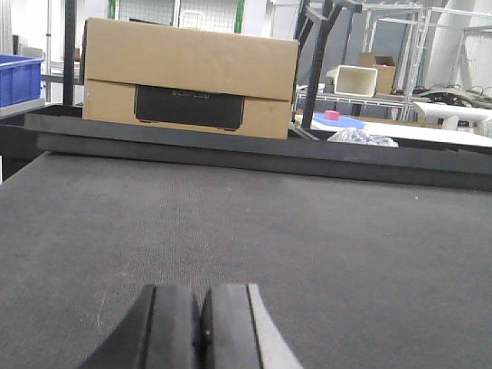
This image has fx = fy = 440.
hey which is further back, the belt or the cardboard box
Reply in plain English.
The cardboard box is further away.

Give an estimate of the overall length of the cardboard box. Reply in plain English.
Looks like 18.2 in.

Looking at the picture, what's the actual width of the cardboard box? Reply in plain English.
Looks like 8.3 in.

